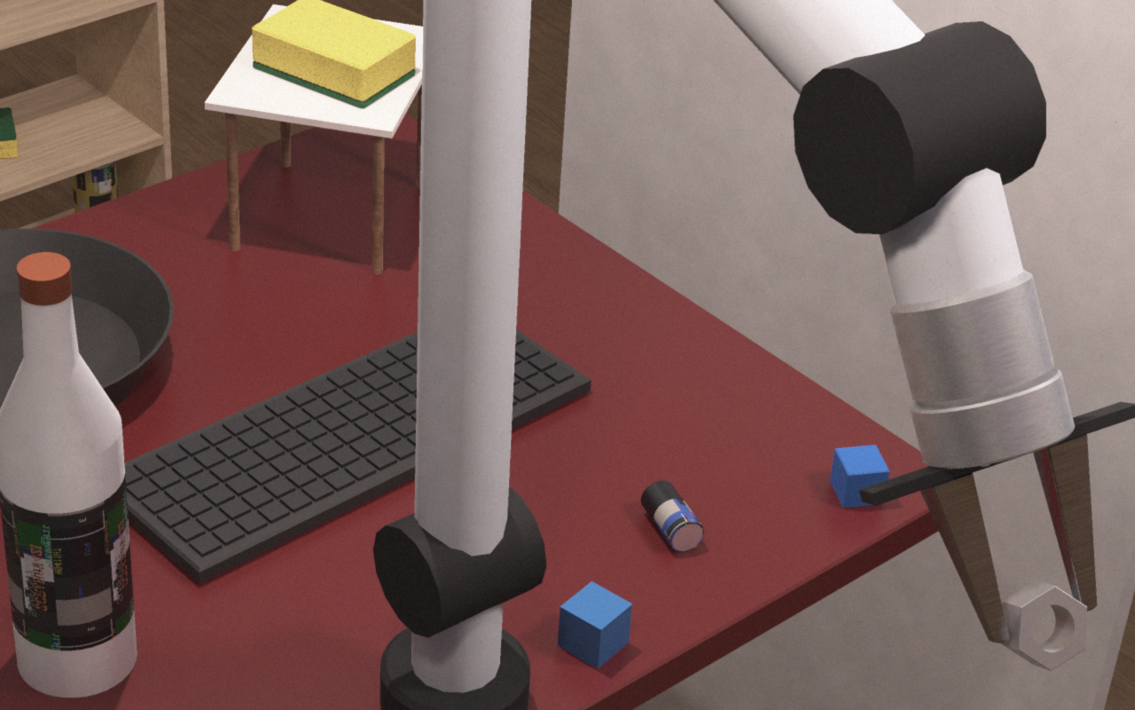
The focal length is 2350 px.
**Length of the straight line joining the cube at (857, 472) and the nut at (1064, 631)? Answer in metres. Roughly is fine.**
0.6 metres

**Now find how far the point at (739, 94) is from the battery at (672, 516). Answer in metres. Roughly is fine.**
0.6 metres

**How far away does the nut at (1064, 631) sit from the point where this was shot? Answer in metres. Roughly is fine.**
1.0 metres

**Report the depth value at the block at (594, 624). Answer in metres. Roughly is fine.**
1.5 metres

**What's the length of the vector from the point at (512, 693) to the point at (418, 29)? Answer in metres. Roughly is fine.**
0.7 metres

